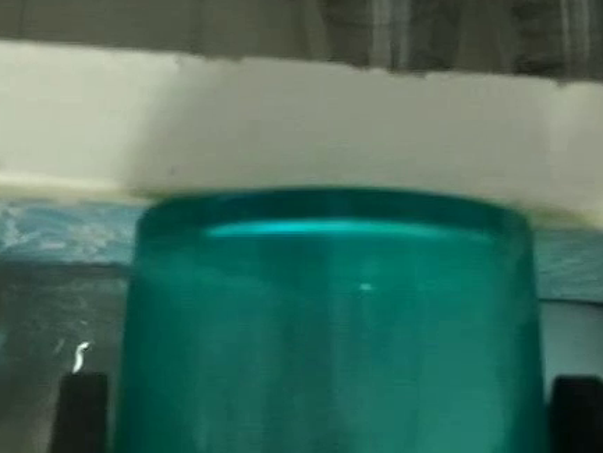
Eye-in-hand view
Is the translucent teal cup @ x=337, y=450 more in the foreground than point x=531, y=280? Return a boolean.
True
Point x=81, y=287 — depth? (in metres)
About 0.232 metres.
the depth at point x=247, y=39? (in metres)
About 0.481 metres.
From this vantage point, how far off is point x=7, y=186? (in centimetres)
About 15.0 centimetres.
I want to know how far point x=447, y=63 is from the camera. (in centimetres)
About 46.4 centimetres.
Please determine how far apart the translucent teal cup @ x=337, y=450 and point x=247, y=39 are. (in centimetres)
About 36.1 centimetres.
